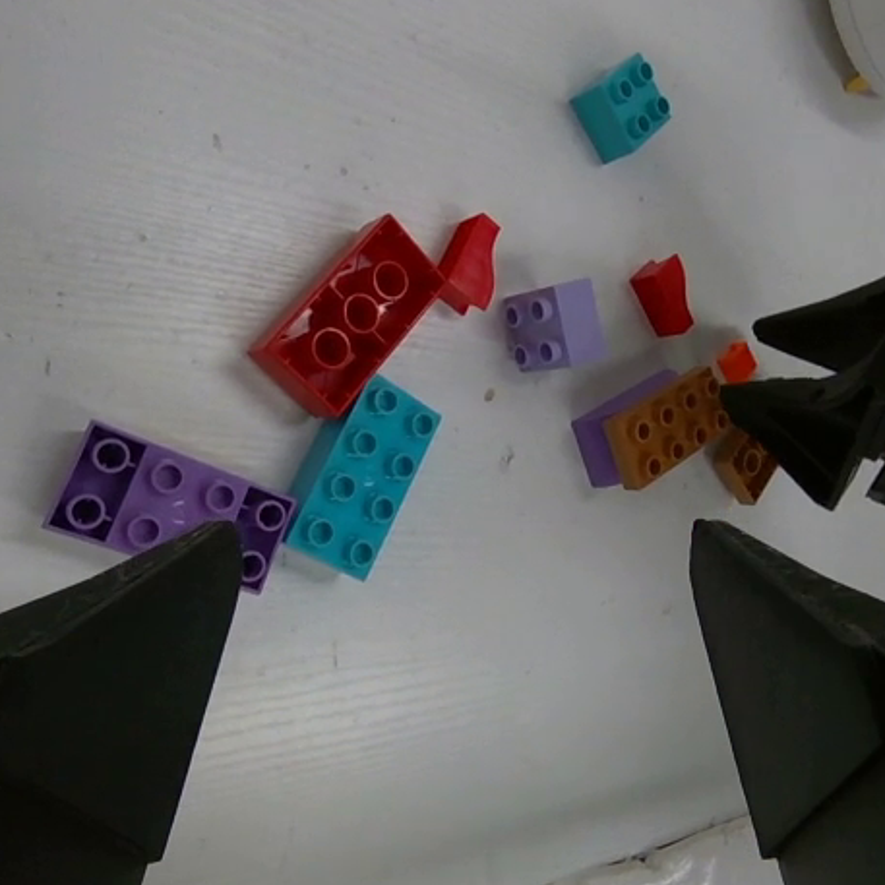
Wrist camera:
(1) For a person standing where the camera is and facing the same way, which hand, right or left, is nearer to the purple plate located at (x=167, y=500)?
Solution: left
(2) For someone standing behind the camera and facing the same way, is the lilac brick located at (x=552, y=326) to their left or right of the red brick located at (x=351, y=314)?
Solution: right
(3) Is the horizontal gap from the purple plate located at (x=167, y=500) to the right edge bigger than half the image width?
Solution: yes
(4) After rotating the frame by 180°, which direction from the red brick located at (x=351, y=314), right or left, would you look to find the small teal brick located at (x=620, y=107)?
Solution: left
